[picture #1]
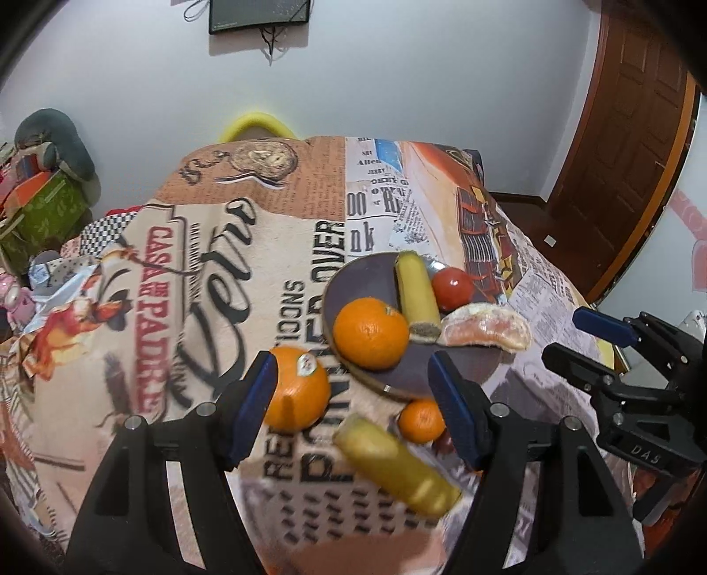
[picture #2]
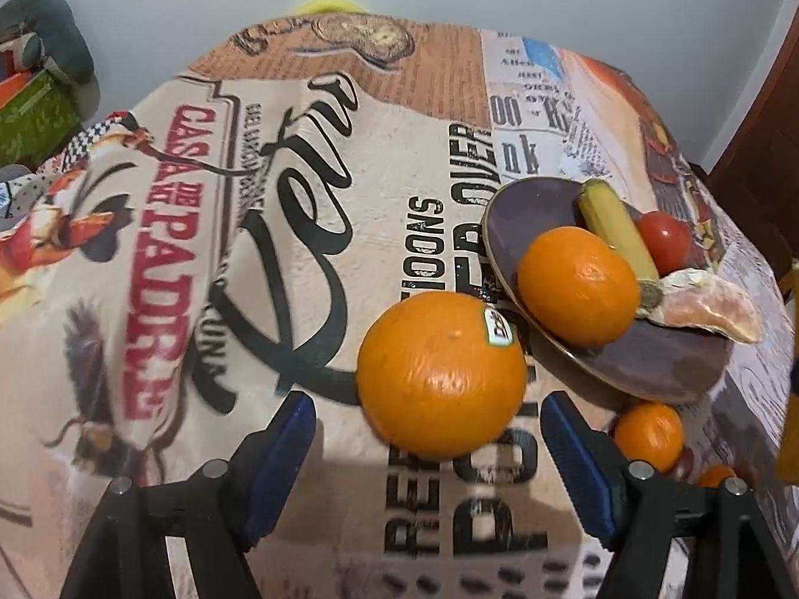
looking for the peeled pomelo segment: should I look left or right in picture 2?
Right
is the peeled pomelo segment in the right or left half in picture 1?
Right
